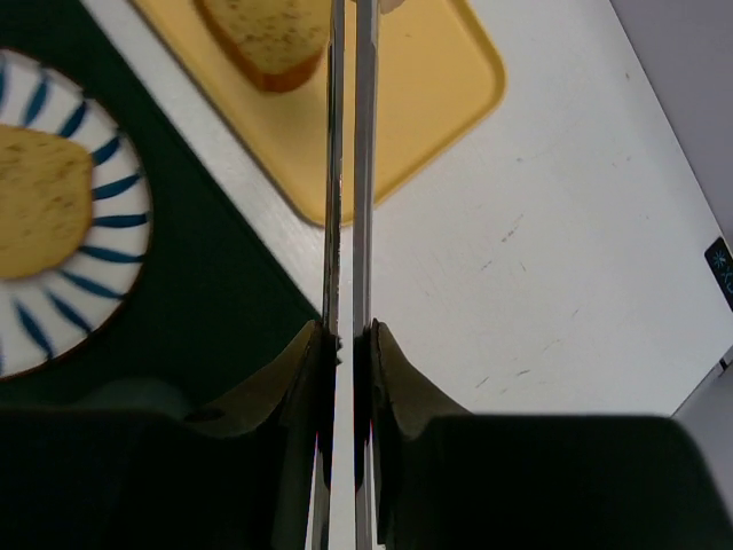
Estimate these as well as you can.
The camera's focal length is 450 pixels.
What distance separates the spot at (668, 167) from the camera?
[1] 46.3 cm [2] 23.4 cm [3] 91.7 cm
[1] 46.3 cm
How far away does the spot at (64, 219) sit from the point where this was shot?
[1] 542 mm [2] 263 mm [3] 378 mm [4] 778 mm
[2] 263 mm
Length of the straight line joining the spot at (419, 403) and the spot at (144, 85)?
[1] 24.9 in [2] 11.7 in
[2] 11.7 in
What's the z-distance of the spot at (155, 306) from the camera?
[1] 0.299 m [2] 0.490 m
[1] 0.299 m
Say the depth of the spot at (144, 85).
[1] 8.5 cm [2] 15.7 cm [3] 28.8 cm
[3] 28.8 cm
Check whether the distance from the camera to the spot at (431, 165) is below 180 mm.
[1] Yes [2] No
[2] No
